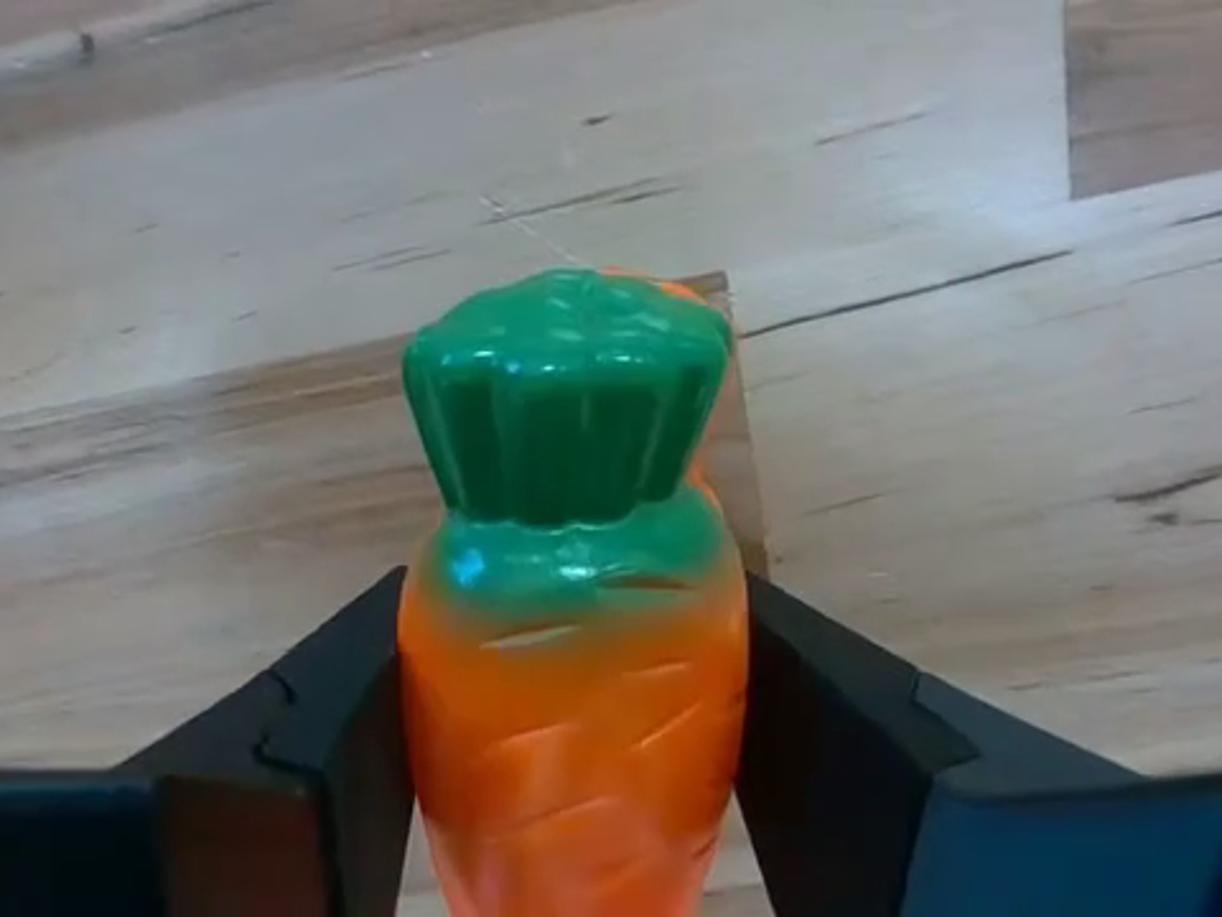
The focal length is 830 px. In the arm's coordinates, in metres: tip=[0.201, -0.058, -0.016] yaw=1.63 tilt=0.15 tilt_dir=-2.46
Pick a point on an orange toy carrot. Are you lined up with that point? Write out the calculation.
Orange toy carrot: at (574, 727)
Going straight down, the gripper lands at: (581, 610)
Offset right in the image ≈ -0.001 m
Offset up in the image ≈ 0.003 m
Image right, in the arm's axes = (cos(yaw), sin(yaw)) = (cos(1.63), sin(1.63)) = (-0.059, 0.998)
Image up, in the arm's axes = (-sin(yaw), cos(yaw)) = (-0.998, -0.059)
Move = offset right × image right + offset up × image up = -0.001 × (-0.059, 0.998) + 0.003 × (-0.998, -0.059) = (-0.003, -0.001) m
Goal = tip + move = (0.201, -0.058) + (-0.003, -0.001) = (0.198, -0.059) m
Distance to move = √((-0.003)² + (-0.001)²) = 0.003 m
Lined up (within 0.02 m)? 0.003 < 0.02, so yes
